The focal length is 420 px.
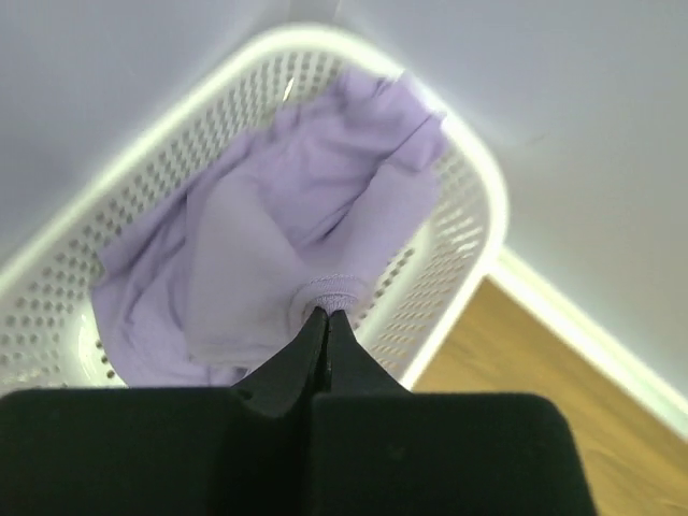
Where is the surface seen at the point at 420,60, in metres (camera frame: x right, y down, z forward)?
(0.054, -0.148, 0.306)

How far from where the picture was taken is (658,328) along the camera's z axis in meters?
0.372

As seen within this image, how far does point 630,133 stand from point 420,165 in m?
0.153

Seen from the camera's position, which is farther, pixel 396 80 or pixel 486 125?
pixel 396 80

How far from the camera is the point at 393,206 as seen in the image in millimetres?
358

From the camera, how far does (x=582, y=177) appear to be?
298mm

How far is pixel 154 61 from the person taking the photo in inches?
9.89

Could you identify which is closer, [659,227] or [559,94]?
[559,94]

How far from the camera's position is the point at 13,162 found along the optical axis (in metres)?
0.212

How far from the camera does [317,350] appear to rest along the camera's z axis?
0.334 ft

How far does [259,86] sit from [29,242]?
0.200 m

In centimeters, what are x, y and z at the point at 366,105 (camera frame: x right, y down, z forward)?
(1.6, -13.3, 35.6)

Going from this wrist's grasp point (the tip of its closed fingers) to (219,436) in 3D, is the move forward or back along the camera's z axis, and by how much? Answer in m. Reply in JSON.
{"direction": "back", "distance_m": 0.116}

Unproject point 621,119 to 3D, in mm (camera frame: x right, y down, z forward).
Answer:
(163, -85, 247)

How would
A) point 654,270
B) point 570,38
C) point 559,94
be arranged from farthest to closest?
1. point 654,270
2. point 559,94
3. point 570,38

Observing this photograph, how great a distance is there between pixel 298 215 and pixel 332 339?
0.269m

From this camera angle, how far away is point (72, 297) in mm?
302

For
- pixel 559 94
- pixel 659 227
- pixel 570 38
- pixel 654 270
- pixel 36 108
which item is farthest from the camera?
pixel 654 270

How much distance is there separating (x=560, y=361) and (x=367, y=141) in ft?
0.980

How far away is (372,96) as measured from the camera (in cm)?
35.2

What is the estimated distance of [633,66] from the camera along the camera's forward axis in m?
0.221

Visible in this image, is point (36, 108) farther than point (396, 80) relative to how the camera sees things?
No

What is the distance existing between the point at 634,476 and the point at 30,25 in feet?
1.925

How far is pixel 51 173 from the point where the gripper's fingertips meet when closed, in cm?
20.0

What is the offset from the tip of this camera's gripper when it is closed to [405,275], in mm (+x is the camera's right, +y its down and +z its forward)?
(62, -7, 250)

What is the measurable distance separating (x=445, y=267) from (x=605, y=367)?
0.783 feet

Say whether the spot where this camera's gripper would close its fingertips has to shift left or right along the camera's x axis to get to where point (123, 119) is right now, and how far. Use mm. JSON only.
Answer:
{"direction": "left", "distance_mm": 135}
